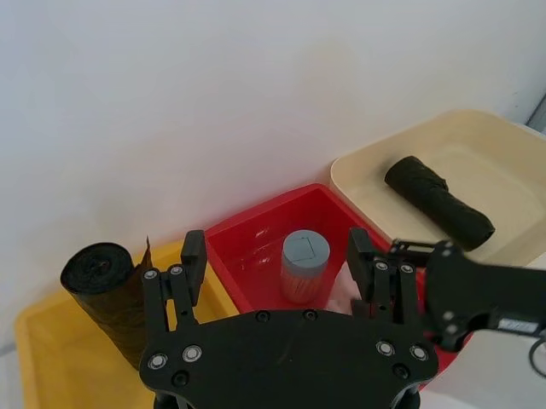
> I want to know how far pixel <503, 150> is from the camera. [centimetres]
57.3 cm.
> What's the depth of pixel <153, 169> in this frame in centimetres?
32.9 cm.
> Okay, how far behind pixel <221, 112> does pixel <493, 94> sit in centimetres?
28.6 cm.
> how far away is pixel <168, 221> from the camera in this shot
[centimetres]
38.0 cm.
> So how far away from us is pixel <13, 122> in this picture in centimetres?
24.0 cm.
